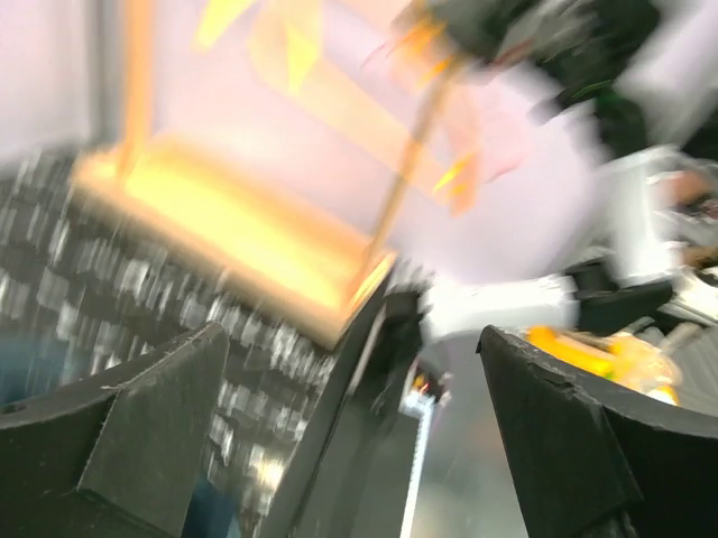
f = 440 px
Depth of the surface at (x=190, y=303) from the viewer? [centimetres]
Approx. 68.0 centimetres.
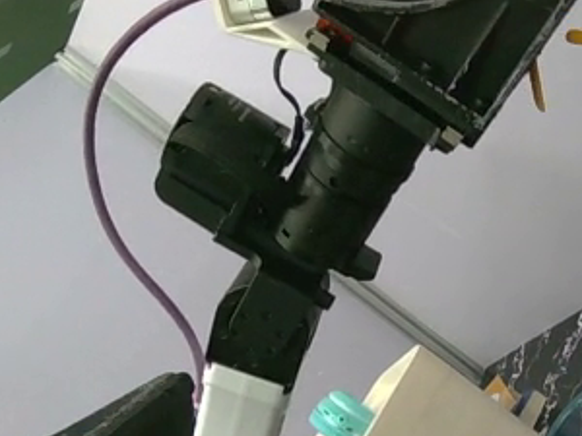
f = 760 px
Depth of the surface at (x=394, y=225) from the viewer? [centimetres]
Approx. 128.8 centimetres.
